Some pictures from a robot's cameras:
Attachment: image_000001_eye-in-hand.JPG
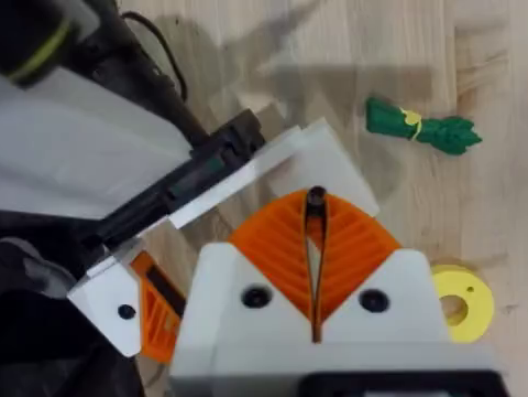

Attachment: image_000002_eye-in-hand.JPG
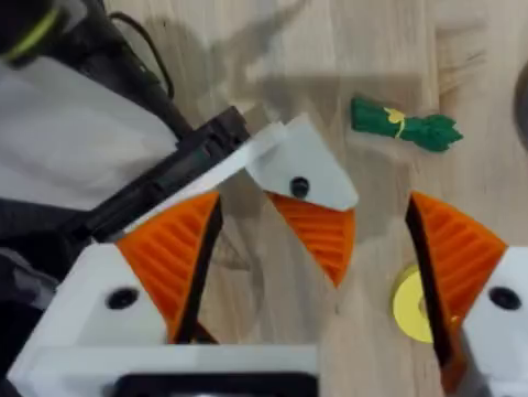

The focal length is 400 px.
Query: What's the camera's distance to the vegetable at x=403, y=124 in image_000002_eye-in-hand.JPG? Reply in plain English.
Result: The vegetable at x=403, y=124 in image_000002_eye-in-hand.JPG has a depth from the camera of 0.352 meters.
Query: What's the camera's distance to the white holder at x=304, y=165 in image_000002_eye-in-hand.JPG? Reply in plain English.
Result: The scene depth at the white holder at x=304, y=165 in image_000002_eye-in-hand.JPG is 0.207 meters.
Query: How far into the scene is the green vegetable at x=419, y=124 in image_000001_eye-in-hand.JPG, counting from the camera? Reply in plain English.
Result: The green vegetable at x=419, y=124 in image_000001_eye-in-hand.JPG lies at roughly 0.340 meters from the camera.
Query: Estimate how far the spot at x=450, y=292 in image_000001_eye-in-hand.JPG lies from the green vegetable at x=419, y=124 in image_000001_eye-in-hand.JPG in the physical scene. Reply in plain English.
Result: The spot at x=450, y=292 in image_000001_eye-in-hand.JPG lies at a distance from the green vegetable at x=419, y=124 in image_000001_eye-in-hand.JPG of about 0.173 meters.
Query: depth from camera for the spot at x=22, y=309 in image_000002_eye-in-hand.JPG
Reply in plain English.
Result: The spot at x=22, y=309 in image_000002_eye-in-hand.JPG appears at a camera distance of 1.483 meters.
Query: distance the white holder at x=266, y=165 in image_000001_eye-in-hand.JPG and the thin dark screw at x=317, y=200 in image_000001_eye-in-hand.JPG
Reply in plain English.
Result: Going straight from the white holder at x=266, y=165 in image_000001_eye-in-hand.JPG to the thin dark screw at x=317, y=200 in image_000001_eye-in-hand.JPG covers 0.029 meters.
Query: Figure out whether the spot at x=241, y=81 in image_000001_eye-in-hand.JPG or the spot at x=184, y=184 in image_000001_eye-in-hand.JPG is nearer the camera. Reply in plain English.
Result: Measured from the camera, the closer of the spot at x=184, y=184 in image_000001_eye-in-hand.JPG and the spot at x=241, y=81 in image_000001_eye-in-hand.JPG is the spot at x=184, y=184 in image_000001_eye-in-hand.JPG.
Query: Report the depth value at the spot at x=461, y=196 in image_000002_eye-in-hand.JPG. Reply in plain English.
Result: The camera is separated from the spot at x=461, y=196 in image_000002_eye-in-hand.JPG by 0.387 meters.
